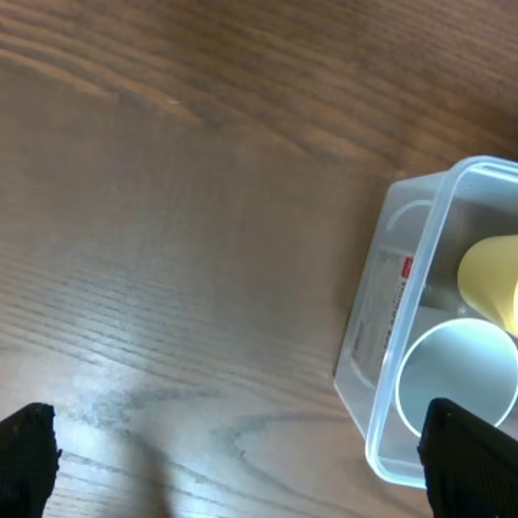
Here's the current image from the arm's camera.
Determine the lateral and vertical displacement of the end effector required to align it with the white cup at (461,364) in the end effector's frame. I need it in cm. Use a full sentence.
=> Aligning the claw with the white cup at (461,364) in the end effector's frame takes 14.8 cm right and 11.9 cm down.
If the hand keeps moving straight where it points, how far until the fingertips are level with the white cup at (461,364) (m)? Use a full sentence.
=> The axial distance from the jaws to the white cup at (461,364) is 0.167 m.
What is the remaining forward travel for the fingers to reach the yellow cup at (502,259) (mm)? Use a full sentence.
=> Measured along the approach axis, the fingertips are short of the yellow cup at (502,259) by 193 mm.
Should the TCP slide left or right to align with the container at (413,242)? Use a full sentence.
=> With the gripper as reference, the container at (413,242) sits to the right.
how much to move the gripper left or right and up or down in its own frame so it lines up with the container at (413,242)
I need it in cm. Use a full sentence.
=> The alignment correction needed for the container at (413,242) in the tool frame is 10.6 cm right and 3.6 cm down.
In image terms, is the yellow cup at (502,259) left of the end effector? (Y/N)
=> N.
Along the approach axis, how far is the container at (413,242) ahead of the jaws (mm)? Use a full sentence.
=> The remaining forward travel before the fingers are even with the container at (413,242) is 173 mm.
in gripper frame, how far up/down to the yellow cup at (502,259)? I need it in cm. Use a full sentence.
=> The gripper's vertical error to the yellow cup at (502,259), expressed in its own frame, is 5.7 cm down.
